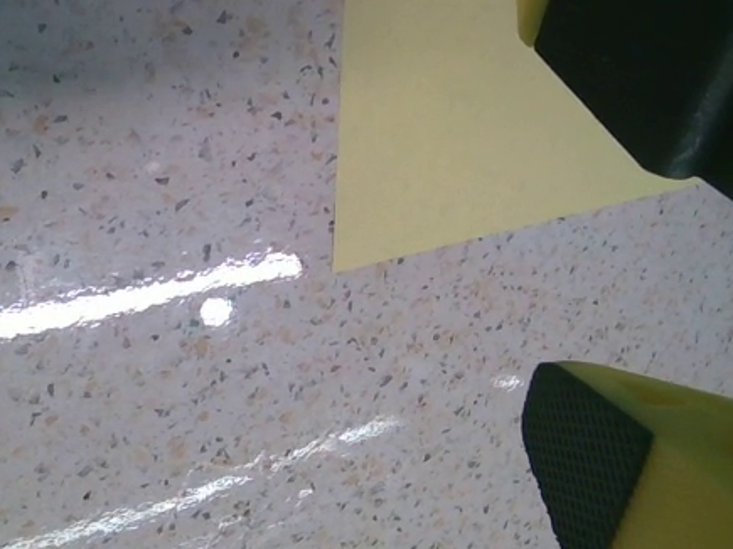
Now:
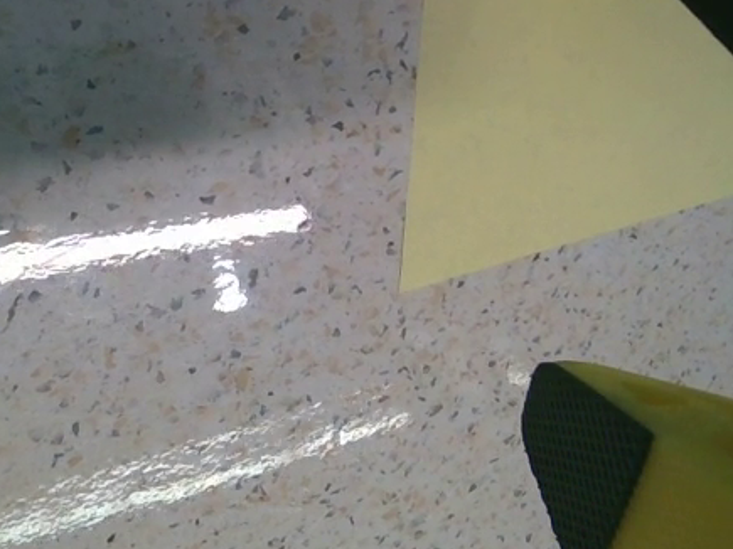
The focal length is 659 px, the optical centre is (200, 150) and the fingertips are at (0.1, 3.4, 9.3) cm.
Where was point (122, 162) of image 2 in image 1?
[85, 147]
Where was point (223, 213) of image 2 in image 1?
[177, 192]
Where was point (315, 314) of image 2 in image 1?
[266, 286]
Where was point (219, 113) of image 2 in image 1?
[170, 104]
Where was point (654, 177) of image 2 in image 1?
[576, 164]
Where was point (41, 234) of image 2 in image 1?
[16, 211]
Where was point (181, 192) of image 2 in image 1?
[138, 174]
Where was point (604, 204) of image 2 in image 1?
[530, 189]
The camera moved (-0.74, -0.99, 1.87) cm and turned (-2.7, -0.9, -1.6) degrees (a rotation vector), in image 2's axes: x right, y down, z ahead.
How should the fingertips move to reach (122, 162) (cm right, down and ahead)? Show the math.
Match in image 1: (85, 147)
Lens distortion: small
With the camera's turn undone = (85, 147) rotated by (2.7, 0.9, 1.6) degrees = (96, 113)
Disparity in y = 113 − 162 = -49 px
Pixels from centre = 113 − 150 = -37 px
Depth = (focal length × move down − pixels from centre × move ahead) / disparity = (659 × (-0.99) − (-37) × 1.87) / (-49) = (-652.41 − (-69.19)) / (-49) = -583.22 / (-49) = 11.9 cm
Right of the camera = (x − centre x) × depth / focal length = (122 − 200) × 11.9 / 659 = -1.4 cm
Down from the camera = (y − centre y) × depth / focal length = (162 − 150) × 11.9 / 659 = 0.2 cm
From the fingertips = (right, down, depth) − fingertips = (-1.4, 0.2, 11.9) − (0.1, 3.4, 9.3) = (-1.5, -3.2, 2.6) cm
Would the fingertips close on that exact spot? no
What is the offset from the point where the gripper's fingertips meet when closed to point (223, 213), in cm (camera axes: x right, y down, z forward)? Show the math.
Match in image 1: (177, 192)
Lens distortion: small
With the camera's turn undone = (177, 192) rotated by (2.7, 0.9, 1.6) degrees = (187, 160)
Disparity in y = 160 − 213 = -53 px
Pixels from centre = 160 − 150 = 10 px
Depth = (focal length × move down − pixels from centre × move ahead) / disparity = (659 × (-0.99) − 10 × 1.87) / (-53) = (-652.41 − 18.7) / (-53) = -671.11 / (-53) = 12.7 cm
Right of the camera = (x − centre x) × depth / focal length = (223 − 200) × 12.7 / 659 = 0.4 cm
Down from the camera = (y − centre y) × depth / focal length = (213 − 150) × 12.7 / 659 = 1.2 cm
From the fingertips = (right, down, depth) − fingertips = (0.4, 1.2, 12.7) − (0.1, 3.4, 9.3) = (0.3, -2.2, 3.4) cm
Would the fingertips close on that exact spot? no
